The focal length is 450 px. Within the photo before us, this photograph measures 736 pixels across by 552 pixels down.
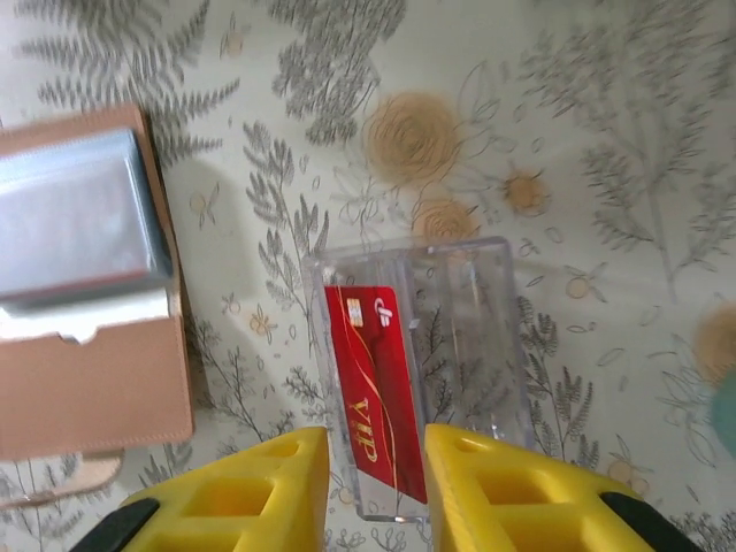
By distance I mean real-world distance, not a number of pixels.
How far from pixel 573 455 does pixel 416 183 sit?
0.15 metres

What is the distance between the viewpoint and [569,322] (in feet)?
0.66

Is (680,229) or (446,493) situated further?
(680,229)

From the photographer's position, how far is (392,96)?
0.20 m

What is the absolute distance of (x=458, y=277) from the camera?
0.20 metres

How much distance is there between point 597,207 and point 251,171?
155mm

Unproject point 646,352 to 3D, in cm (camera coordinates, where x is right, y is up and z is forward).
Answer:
(12.3, -3.4, 19.9)

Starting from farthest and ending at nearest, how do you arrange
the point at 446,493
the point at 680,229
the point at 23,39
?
the point at 23,39 > the point at 680,229 > the point at 446,493

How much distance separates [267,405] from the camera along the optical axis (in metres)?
0.22

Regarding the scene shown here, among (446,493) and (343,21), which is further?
(343,21)

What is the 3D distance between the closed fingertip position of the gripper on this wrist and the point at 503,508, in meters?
0.04

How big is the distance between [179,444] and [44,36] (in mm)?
209

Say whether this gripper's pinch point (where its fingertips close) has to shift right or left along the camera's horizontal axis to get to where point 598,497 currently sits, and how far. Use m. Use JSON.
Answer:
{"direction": "right", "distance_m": 0.030}

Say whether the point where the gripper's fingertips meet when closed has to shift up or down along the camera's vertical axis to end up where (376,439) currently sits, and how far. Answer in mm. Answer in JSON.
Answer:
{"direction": "down", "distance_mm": 32}

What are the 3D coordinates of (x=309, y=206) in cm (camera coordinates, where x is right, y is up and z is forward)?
(-2.8, 3.2, 20.7)

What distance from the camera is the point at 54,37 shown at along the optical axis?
21.0 centimetres

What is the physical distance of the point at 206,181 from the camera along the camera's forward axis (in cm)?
21.1

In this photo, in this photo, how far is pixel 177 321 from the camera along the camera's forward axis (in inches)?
8.28

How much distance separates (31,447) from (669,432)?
30.4cm

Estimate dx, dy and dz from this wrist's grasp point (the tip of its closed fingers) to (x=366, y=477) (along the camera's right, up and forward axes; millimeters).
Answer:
(-3, -54, 106)

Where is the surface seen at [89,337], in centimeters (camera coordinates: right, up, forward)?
(-13.6, -3.0, 21.4)

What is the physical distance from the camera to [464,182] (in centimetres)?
19.8

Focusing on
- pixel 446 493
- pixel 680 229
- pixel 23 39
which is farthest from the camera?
pixel 23 39

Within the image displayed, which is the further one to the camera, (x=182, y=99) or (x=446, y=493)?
(x=182, y=99)

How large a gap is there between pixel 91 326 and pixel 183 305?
44 mm

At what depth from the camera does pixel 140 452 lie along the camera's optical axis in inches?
9.17

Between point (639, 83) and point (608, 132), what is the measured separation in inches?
0.90
